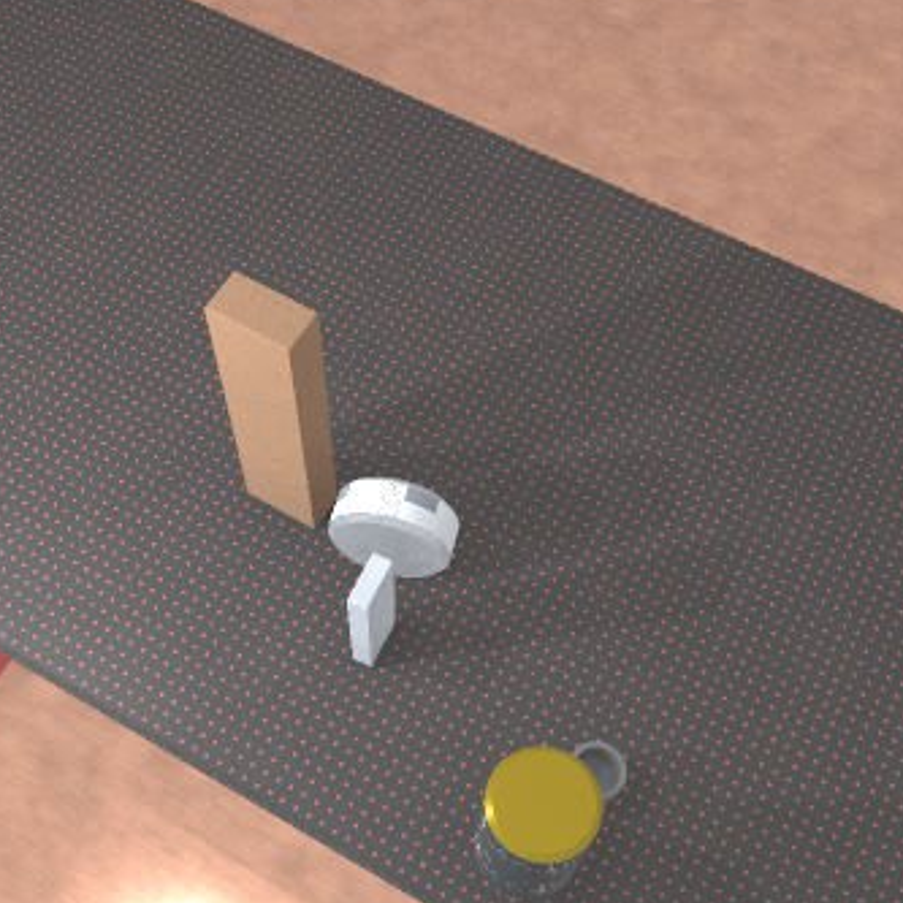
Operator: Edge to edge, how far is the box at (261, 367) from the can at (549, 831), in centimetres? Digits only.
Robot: 24
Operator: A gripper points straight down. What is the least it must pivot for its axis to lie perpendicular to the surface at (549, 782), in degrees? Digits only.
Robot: 0
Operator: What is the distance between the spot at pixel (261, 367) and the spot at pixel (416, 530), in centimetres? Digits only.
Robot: 15
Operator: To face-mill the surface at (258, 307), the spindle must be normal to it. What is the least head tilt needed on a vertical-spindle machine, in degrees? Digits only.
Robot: 0
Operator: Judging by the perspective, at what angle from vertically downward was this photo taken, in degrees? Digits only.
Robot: 30
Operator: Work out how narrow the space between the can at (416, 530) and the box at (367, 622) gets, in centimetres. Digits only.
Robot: 3
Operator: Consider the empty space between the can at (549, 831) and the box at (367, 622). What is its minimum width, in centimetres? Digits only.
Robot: 13
